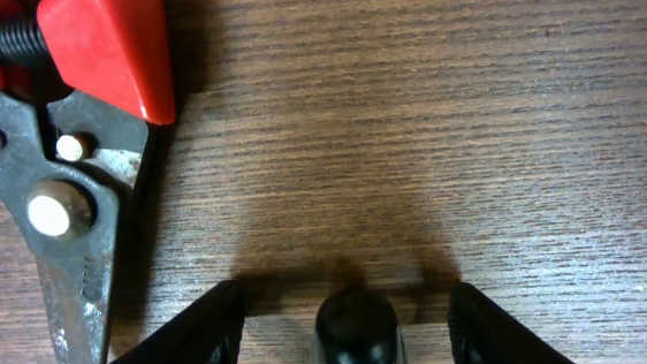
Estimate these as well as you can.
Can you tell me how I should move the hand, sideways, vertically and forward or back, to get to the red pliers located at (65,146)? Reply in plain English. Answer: Estimate: 2.1 inches to the left, 1.7 inches up and 0.2 inches back.
